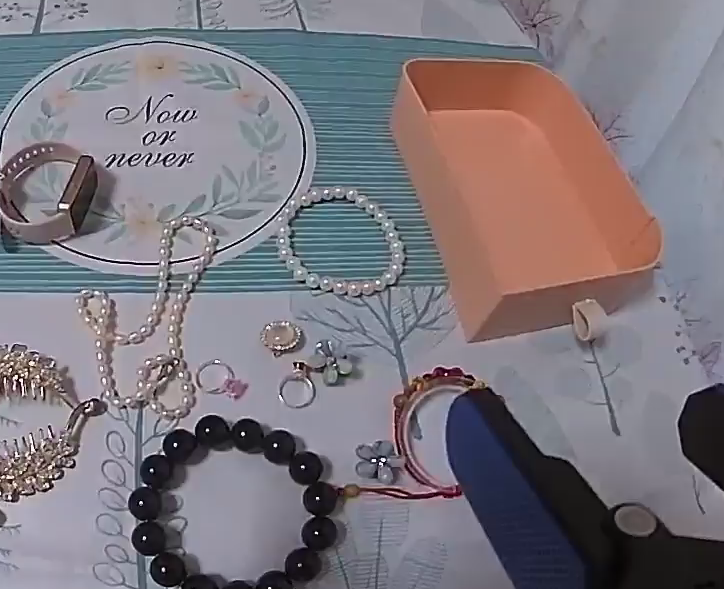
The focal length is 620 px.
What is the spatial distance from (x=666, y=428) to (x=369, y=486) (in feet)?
0.620

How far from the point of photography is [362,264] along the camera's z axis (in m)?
0.340

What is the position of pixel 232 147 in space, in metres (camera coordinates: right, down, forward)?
(-0.079, -0.090, 0.364)

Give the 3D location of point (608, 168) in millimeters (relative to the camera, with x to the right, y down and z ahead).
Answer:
(166, -75, 376)

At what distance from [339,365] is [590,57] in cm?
48.8

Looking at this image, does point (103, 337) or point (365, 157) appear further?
point (365, 157)

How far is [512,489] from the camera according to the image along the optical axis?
3.84 inches

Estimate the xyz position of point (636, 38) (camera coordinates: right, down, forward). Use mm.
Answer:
(302, -246, 559)

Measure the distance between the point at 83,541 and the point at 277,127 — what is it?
272mm

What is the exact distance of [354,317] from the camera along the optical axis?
1.055 feet

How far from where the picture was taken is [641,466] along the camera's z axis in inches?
12.45

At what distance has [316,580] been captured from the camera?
0.817ft

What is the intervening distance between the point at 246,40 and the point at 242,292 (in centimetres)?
21.8

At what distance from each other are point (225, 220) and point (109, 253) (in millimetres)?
67

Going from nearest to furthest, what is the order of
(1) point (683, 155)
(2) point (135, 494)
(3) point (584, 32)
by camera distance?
1. (2) point (135, 494)
2. (1) point (683, 155)
3. (3) point (584, 32)

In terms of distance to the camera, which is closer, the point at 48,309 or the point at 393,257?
the point at 48,309

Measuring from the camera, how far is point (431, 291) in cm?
34.3

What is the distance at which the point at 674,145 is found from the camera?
0.488m

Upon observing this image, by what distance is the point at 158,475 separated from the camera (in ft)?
0.817

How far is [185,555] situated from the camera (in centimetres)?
24.0

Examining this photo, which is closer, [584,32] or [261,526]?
[261,526]

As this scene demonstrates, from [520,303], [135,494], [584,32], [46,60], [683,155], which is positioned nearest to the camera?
[135,494]

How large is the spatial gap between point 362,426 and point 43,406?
15.0 cm
